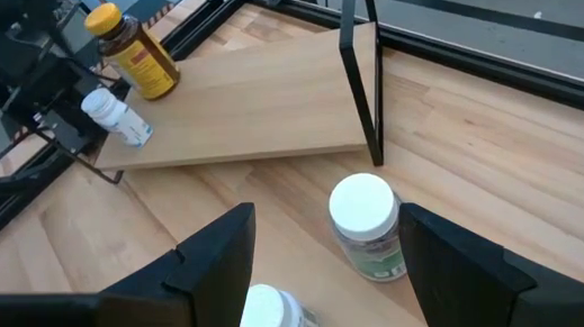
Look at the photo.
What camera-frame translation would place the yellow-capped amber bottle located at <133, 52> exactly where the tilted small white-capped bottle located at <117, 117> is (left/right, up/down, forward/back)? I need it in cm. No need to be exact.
1 cm to the left / 9 cm down / 2 cm back
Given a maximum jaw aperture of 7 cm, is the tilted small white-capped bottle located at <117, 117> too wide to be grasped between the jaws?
no
